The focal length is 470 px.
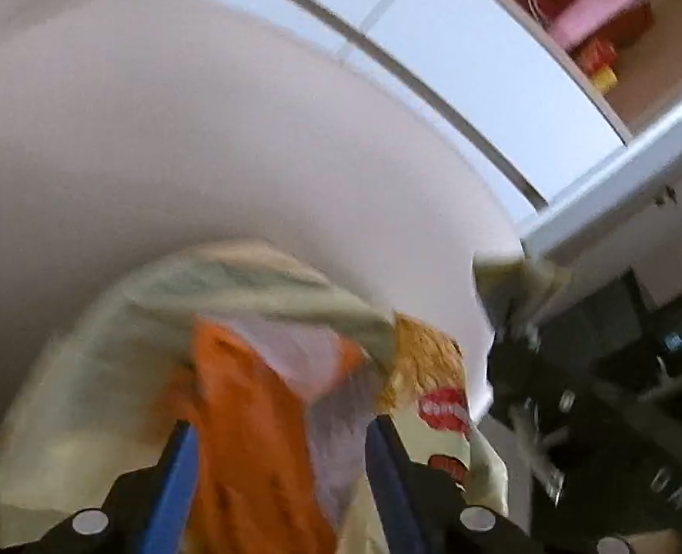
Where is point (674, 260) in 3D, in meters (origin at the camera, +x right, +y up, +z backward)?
(1.726, 0.126, -1.990)

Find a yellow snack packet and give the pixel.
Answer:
(439, 396)

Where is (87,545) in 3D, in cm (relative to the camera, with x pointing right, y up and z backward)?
(-4.2, -4.5, -6.2)

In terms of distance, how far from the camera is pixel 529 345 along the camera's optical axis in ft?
0.566

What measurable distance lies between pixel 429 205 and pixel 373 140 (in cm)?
4.6

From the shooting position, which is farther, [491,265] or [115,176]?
[115,176]

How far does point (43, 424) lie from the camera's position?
0.367 feet

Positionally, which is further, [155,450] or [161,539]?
[155,450]

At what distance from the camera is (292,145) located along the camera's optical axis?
0.208 meters

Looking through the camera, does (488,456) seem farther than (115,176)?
Yes

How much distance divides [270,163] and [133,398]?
120 millimetres

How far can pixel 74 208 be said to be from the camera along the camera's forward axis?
0.578ft

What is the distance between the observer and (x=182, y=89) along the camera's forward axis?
176mm

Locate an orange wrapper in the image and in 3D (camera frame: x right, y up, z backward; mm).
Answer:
(262,505), at (-23, -72, -135)

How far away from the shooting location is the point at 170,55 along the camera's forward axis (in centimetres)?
16.7

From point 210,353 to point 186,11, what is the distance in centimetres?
14.0

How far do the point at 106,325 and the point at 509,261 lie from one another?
0.137m

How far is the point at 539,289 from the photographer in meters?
0.149

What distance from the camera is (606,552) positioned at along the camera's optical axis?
0.210 feet
